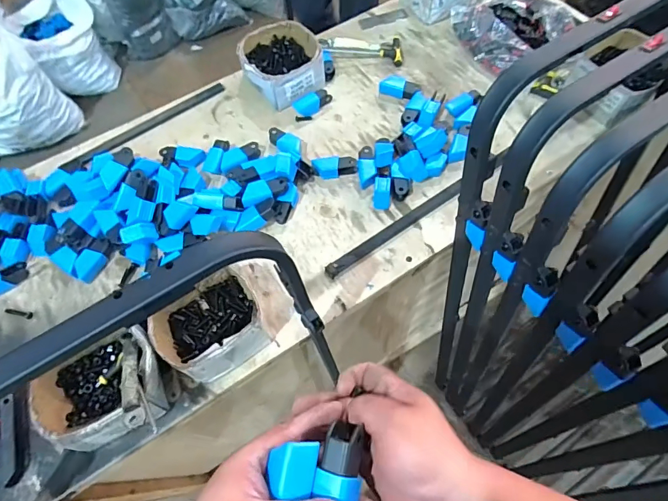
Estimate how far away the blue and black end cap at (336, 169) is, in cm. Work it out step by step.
Edges: (312, 167), (357, 161)
True size: about 8.6 cm
Apparent size = sqrt((357 - 312)^2 + (167 - 161)^2) = 45 px
Focal length: about 430 px
Distance from the camera = focal length * true size / apparent size = 430 * 8.6 / 45 = 82.2 cm
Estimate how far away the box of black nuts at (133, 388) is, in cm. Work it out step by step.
Edges: (29, 414), (160, 373)
True size: about 19.2 cm
Apparent size = sqrt((160 - 29)^2 + (414 - 373)^2) = 137 px
Distance from the camera = focal length * true size / apparent size = 430 * 19.2 / 137 = 60.3 cm
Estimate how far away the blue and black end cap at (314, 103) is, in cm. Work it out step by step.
Edges: (296, 114), (327, 92)
True size: about 7.9 cm
Apparent size = sqrt((327 - 296)^2 + (114 - 92)^2) = 38 px
Distance from the camera = focal length * true size / apparent size = 430 * 7.9 / 38 = 89.4 cm
